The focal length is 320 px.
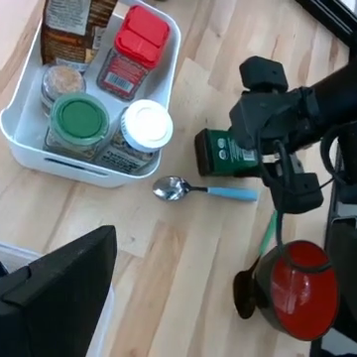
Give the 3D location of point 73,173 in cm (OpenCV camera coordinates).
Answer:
(-10.3, -0.4, 32.4)

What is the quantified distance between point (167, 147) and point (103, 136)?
160 mm

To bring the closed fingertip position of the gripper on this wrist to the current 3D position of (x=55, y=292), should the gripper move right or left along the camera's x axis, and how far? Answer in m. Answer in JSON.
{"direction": "left", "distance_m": 0.042}

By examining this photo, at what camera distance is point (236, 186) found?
44.4cm

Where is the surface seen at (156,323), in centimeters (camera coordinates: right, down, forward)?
(-2.4, 15.9, 35.1)

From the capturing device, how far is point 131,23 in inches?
12.80

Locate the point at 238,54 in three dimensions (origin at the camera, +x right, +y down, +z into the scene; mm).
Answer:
(96, -198, 509)

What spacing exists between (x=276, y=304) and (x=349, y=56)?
0.55 meters

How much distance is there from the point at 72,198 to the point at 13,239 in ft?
0.22

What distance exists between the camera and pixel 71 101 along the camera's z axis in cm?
25.2

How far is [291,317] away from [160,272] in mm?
166

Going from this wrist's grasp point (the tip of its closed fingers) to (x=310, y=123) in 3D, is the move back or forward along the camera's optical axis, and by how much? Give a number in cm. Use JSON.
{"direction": "forward", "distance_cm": 20.2}

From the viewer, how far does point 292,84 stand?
553mm

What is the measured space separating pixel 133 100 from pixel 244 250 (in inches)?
9.44

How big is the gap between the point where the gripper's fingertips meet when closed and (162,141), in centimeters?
18.2

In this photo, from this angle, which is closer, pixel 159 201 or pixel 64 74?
pixel 64 74

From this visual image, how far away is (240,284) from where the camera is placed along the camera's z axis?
39.0 centimetres

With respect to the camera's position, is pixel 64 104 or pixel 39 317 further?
pixel 64 104

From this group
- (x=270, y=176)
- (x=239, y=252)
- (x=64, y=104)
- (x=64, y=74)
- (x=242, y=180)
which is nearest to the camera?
(x=64, y=104)

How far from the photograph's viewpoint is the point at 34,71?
346 millimetres

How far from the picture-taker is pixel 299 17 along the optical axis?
2.000ft

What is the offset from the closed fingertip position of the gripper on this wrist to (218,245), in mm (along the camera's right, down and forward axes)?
(36, 66, 300)

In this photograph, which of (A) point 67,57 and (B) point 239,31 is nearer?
(A) point 67,57

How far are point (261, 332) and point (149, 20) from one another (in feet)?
1.29

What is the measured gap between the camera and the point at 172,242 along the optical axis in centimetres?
38.3

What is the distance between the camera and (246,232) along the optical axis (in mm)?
433

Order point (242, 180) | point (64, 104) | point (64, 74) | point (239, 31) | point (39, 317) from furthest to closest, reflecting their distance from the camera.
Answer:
1. point (239, 31)
2. point (242, 180)
3. point (64, 74)
4. point (64, 104)
5. point (39, 317)
